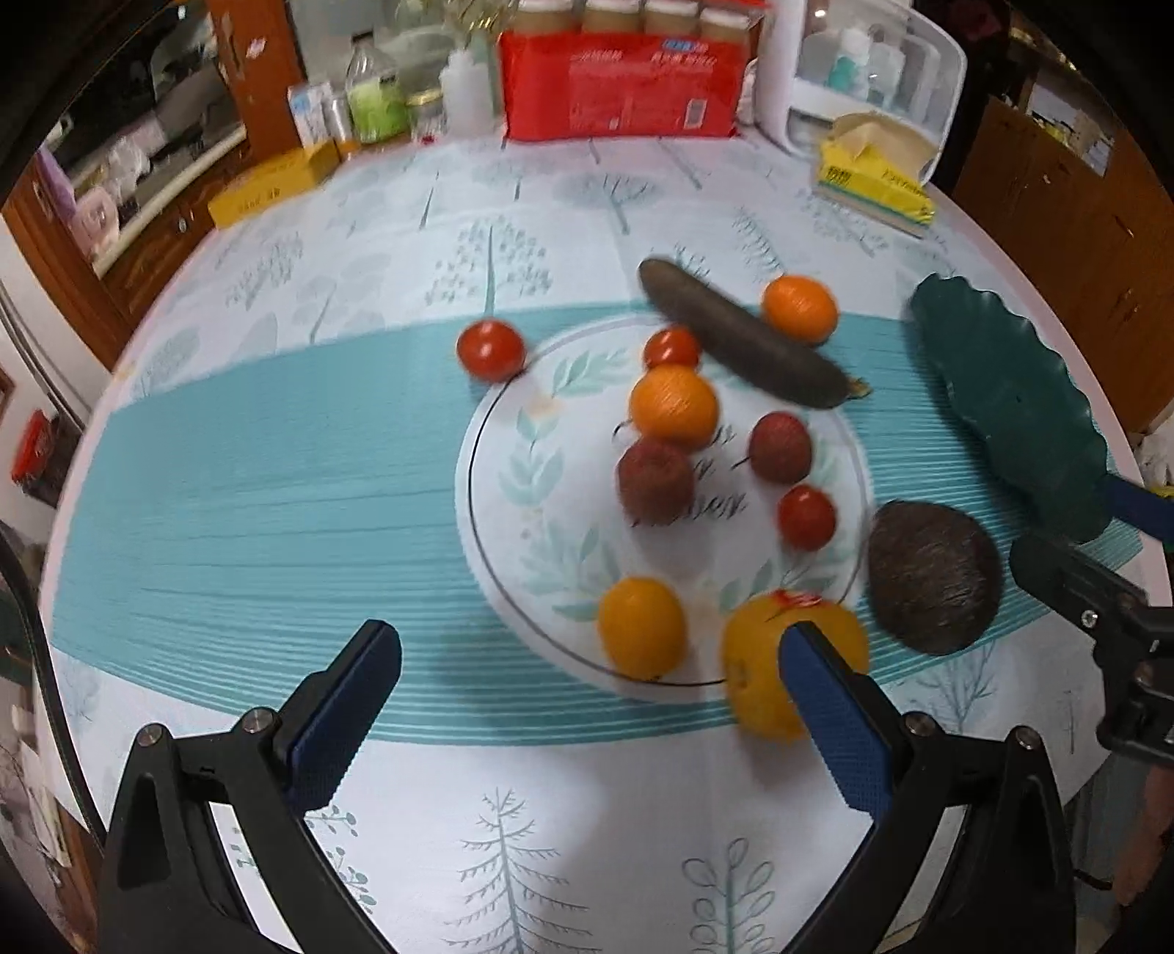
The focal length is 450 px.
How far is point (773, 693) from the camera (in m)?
0.12
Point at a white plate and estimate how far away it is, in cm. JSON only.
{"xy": [513, 529], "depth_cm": 19.1}
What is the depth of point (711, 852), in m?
0.13
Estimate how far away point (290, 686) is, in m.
0.16
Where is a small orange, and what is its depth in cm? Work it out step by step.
Pixel: (640, 624)
Edge pixels: (601, 641), (685, 615)
Span in the image = √((685 − 601)² + (641 − 615)²) = 88 px
Physical span ≈ 3.0 cm
Depth = focal length × physical span ÷ span in the image = 450 × 3.0 ÷ 88 = 15.3 cm
